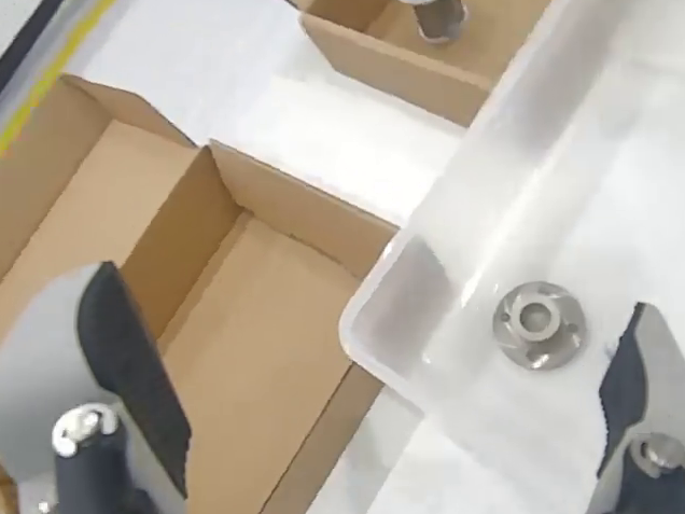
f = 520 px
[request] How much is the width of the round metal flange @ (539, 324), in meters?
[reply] roughly 0.055m
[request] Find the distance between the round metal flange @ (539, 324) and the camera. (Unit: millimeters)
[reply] Its depth is about 313mm.
